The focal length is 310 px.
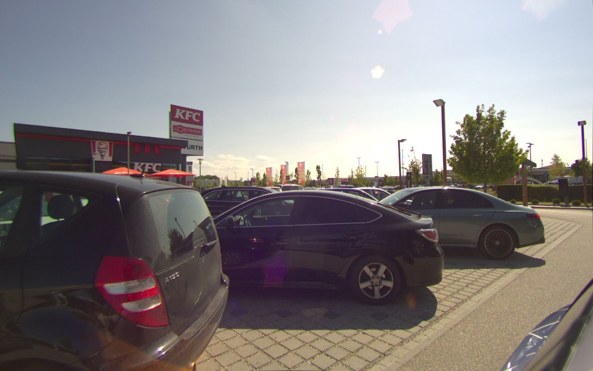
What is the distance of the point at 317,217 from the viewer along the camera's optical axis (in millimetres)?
5522

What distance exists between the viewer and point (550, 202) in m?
23.4

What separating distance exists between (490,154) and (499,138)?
31.9 inches

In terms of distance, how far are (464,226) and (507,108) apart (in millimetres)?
10575

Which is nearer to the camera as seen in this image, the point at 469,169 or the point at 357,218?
the point at 357,218

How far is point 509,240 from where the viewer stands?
6324 millimetres

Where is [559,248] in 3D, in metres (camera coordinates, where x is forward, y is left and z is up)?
(7.32, -6.37, -1.51)

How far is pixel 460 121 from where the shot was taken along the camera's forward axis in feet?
52.9

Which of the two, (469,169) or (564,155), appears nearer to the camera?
(469,169)

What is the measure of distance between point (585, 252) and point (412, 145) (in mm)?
32535

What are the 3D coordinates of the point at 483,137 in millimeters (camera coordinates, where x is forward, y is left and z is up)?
(15224, -9461, 2143)

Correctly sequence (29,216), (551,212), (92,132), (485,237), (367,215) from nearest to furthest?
1. (29,216)
2. (367,215)
3. (485,237)
4. (551,212)
5. (92,132)

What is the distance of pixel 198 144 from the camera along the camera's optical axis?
237 ft

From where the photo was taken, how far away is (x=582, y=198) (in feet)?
84.1

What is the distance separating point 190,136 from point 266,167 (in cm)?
1901

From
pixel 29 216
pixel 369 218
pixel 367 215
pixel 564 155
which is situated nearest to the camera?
pixel 29 216

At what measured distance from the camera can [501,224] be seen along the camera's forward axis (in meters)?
6.31

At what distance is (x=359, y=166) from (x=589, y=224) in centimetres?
3282

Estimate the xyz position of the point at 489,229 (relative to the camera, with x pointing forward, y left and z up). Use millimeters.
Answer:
(6329, -4070, -937)

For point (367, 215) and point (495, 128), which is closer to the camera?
point (367, 215)

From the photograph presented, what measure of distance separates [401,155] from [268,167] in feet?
141

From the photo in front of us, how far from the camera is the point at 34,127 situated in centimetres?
2644

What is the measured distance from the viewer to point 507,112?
46.9 ft
